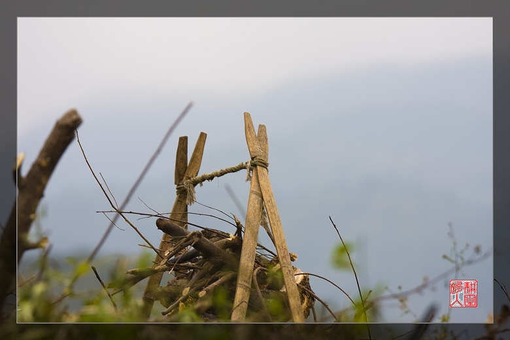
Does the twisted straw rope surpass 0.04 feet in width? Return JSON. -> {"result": true}
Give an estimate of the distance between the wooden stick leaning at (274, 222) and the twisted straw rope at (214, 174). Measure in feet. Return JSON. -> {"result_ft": 1.3}
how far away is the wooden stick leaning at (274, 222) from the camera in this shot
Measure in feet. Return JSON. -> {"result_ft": 10.0}
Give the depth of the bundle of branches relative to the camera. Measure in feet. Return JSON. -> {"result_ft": 9.9}
